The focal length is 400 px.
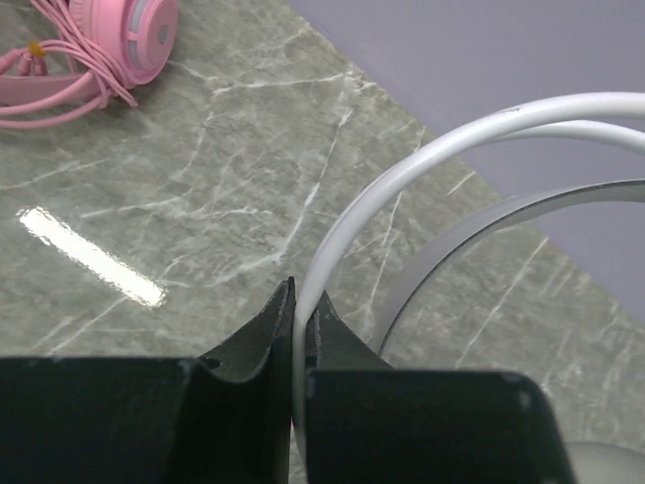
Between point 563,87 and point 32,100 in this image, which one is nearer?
point 32,100

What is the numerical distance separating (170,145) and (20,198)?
0.130 meters

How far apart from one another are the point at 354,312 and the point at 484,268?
197mm

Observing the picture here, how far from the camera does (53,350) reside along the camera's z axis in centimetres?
30.8

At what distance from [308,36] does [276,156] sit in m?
0.168

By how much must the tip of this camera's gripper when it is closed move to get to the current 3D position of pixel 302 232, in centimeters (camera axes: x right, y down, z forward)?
(-1.3, -3.0, 26.5)

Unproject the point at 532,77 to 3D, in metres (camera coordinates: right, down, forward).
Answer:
(0.217, -0.172, 0.400)

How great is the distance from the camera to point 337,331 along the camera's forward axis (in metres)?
0.094

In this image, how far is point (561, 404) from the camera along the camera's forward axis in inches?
19.93

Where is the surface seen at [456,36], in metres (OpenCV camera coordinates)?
(0.140, -0.216, 0.407)

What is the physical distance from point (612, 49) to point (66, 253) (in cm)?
50.4

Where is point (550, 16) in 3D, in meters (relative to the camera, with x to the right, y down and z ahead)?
(0.206, -0.204, 0.349)

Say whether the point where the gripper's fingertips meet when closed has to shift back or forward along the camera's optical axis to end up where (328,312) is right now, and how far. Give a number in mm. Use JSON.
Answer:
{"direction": "back", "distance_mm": 41}

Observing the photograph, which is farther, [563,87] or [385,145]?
[385,145]

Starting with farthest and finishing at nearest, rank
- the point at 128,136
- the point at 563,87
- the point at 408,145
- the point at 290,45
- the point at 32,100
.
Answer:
the point at 408,145 > the point at 290,45 > the point at 563,87 > the point at 128,136 > the point at 32,100

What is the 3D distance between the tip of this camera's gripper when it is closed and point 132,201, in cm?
26.9

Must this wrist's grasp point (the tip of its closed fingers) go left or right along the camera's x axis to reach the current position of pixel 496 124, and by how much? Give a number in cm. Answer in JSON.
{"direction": "right", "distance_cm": 5.4}

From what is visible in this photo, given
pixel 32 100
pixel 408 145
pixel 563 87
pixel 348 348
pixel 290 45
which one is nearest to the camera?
pixel 348 348

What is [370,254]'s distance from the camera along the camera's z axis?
0.440 meters

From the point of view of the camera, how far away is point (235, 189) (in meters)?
0.395

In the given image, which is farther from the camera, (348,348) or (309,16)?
(309,16)

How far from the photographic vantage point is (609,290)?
591 mm

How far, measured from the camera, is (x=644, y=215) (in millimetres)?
460

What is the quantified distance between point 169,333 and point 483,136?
31.3cm

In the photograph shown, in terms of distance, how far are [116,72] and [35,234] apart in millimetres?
147

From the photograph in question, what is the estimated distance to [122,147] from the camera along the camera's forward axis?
360 mm

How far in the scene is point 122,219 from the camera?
34.8 cm
